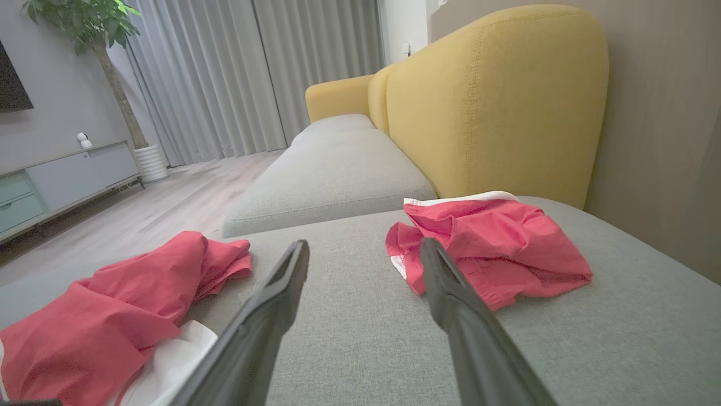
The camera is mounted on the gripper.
Input: How far from the camera would you say the spot at column 313, row 103 is? A rough figure will do. Answer in a sentence.
Output: The distance from the camera to the spot at column 313, row 103 is 2.7 m.
Input: How far from the camera would you say the spot at column 274, row 145 is? A rough figure will do. Answer in a sentence.
Output: The distance from the camera to the spot at column 274, row 145 is 3.7 m.
Input: How far from the camera would you say the spot at column 217, row 95 is? A rough figure will do. Answer in a sentence.
Output: The distance from the camera to the spot at column 217, row 95 is 3.4 m.
